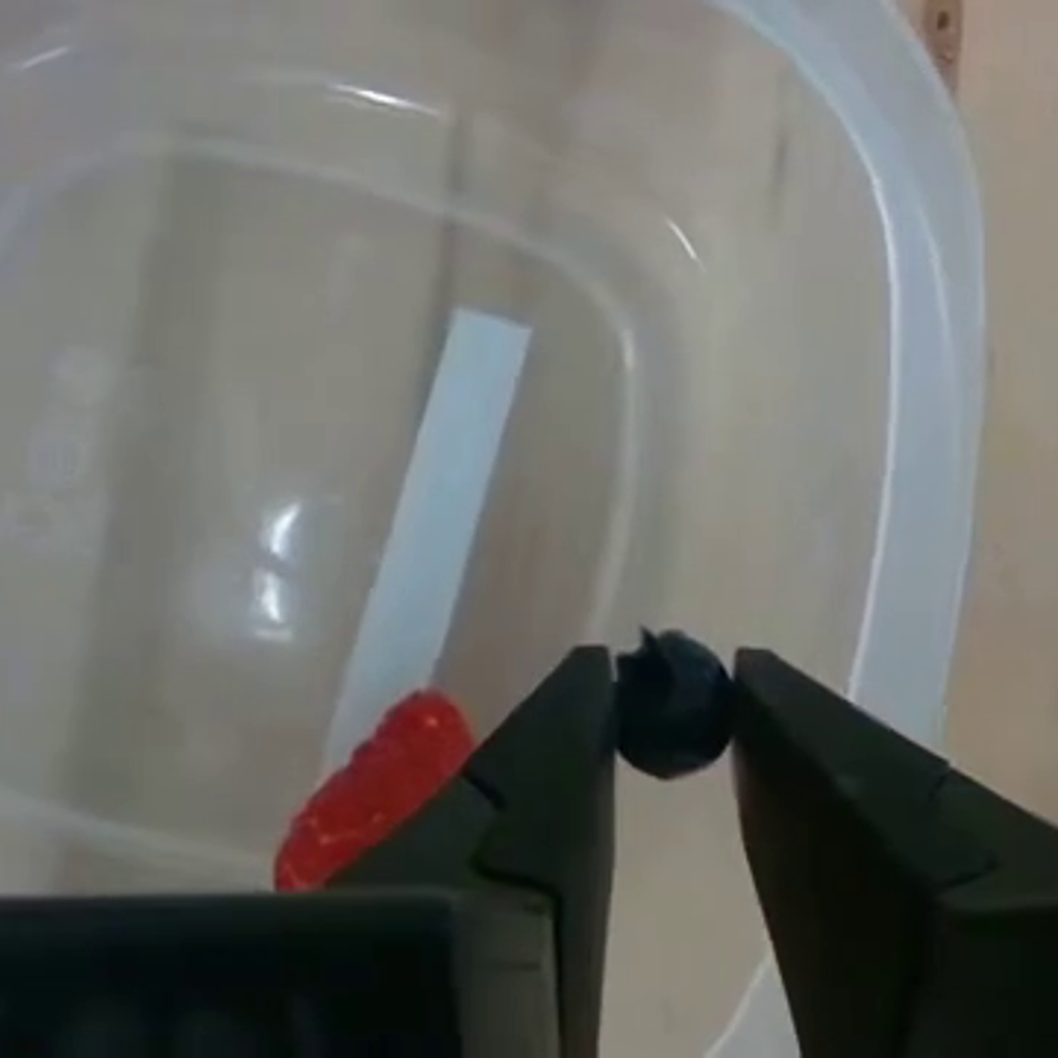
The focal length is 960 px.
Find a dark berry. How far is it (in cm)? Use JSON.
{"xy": [671, 706], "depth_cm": 10.2}
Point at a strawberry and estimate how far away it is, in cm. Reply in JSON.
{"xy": [380, 792], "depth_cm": 12.3}
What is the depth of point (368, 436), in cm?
15.0
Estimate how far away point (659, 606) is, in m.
0.156
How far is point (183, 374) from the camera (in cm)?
14.6
